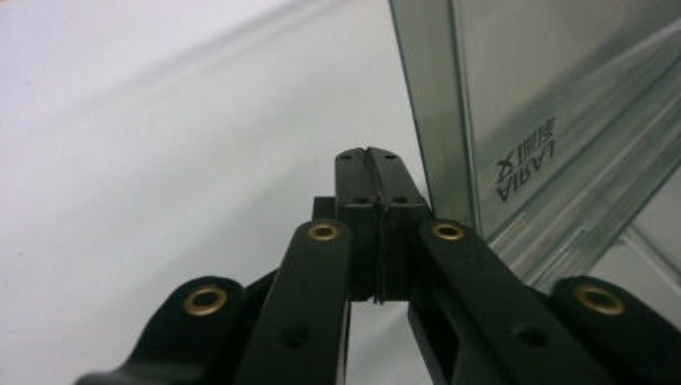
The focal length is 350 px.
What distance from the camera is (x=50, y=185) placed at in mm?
129

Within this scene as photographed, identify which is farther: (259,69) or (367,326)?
(259,69)

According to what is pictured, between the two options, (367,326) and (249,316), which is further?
(367,326)

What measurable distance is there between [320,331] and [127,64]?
0.155 meters

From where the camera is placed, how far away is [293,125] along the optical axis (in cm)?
15.1

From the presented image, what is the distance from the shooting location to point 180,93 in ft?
0.492

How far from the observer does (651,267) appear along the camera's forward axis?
0.484 feet

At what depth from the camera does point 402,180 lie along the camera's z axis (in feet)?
0.299

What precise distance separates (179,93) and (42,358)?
4.19 inches

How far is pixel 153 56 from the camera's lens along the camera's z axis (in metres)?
0.155

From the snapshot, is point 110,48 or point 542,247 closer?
point 542,247

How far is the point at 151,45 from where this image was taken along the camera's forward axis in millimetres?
156

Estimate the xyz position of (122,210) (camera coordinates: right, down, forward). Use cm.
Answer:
(-8.2, 0.7, 13.0)

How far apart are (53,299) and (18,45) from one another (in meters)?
0.111

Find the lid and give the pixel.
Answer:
[562, 121]

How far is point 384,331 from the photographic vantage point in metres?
0.127

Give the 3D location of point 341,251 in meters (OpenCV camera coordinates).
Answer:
(0.000, 0.012, 0.070)

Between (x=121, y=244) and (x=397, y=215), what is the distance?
104 millimetres
